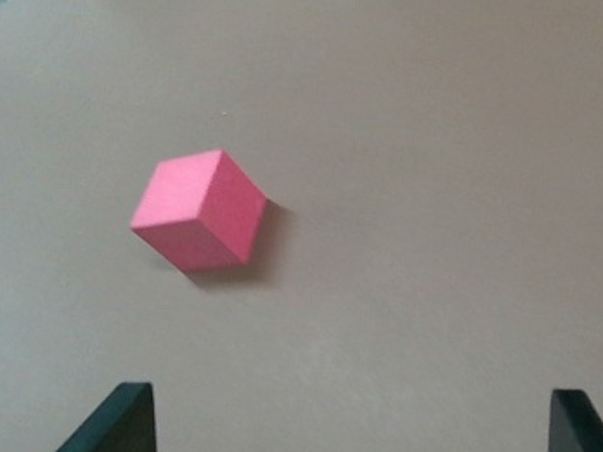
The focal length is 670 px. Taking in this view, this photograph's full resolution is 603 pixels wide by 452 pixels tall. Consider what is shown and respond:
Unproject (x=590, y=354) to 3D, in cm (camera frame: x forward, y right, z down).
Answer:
(32.0, 14.2, 6.3)

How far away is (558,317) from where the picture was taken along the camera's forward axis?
338 millimetres

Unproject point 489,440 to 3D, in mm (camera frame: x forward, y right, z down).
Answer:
(323, 91, 104)

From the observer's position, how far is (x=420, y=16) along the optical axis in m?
0.550

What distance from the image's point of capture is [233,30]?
699mm

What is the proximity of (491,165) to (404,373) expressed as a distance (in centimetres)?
14.4

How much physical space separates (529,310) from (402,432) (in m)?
0.091

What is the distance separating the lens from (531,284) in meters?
0.357

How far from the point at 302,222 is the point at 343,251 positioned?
49 millimetres

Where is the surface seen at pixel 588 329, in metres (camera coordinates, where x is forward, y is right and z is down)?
(0.327, 0.144, 0.053)

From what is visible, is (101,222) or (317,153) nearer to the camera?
(317,153)

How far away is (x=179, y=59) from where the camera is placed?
2.354 feet

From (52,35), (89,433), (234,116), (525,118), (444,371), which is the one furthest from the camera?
(52,35)

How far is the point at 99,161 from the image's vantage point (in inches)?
26.45

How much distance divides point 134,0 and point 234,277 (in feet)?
1.776

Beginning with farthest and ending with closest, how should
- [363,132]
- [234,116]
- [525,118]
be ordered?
1. [234,116]
2. [363,132]
3. [525,118]

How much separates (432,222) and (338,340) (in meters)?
0.092

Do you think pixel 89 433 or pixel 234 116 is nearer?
pixel 89 433

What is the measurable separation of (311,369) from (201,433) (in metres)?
0.076

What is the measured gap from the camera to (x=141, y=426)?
15.5cm

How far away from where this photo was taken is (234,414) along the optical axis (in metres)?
0.414

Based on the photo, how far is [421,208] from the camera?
1.405 ft
